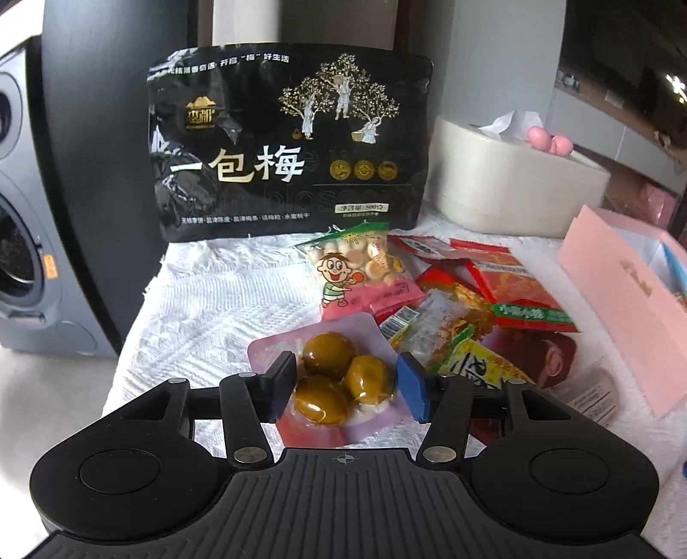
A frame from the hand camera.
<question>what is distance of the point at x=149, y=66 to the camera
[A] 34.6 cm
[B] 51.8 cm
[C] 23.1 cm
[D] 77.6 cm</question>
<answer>[A]</answer>
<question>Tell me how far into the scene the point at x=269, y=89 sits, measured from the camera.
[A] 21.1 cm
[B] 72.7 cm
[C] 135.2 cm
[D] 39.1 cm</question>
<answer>[A]</answer>
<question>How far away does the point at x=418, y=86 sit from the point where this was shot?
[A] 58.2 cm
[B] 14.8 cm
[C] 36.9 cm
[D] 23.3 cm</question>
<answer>[D]</answer>
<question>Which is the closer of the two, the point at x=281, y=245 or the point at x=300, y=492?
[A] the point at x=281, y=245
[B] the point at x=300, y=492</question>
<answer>[B]</answer>
